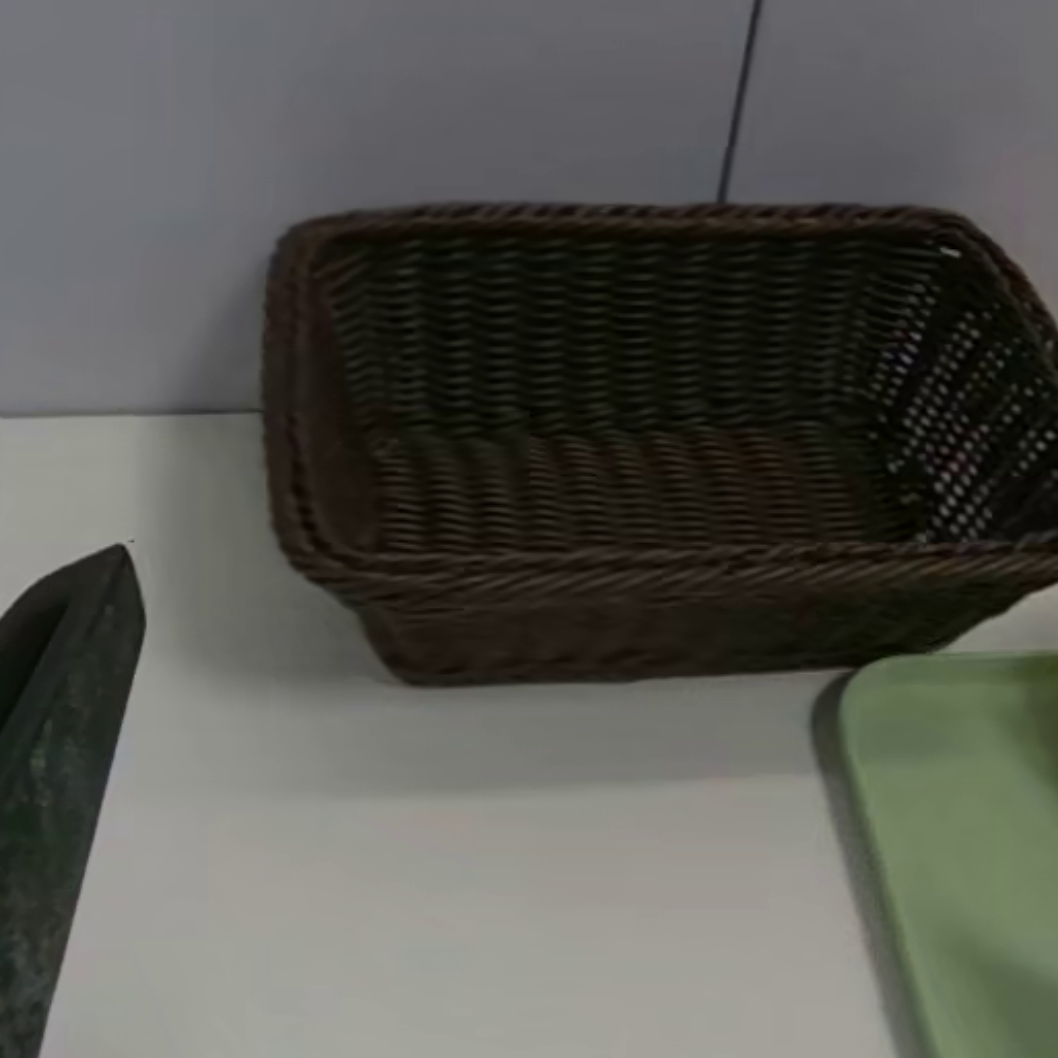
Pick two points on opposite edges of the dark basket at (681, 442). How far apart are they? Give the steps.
Real size ~ 18.8 cm
Opposite edges: (695, 206), (706, 670)
Size in pixels = sqrt((706 - 695)**2 + (670 - 206)**2) = 464 px
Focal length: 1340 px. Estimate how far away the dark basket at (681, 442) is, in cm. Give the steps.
Depth = focal length * real size / size in pixels = 1340 * 18.8 / 464 = 54.3 cm
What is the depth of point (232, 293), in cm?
55.6
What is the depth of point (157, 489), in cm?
57.4
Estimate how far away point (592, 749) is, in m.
0.50
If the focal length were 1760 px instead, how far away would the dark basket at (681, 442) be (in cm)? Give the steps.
Depth = focal length * real size / size in pixels = 1760 * 18.8 / 464 = 71.3 cm
